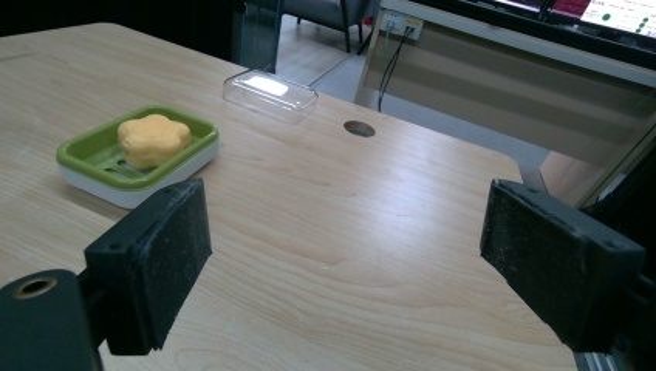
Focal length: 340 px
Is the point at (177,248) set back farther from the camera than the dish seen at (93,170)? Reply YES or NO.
NO
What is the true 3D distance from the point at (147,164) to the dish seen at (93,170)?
4.5 cm
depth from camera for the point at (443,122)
155.0 cm
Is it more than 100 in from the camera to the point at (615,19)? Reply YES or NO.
NO
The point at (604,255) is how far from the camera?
6.2 cm
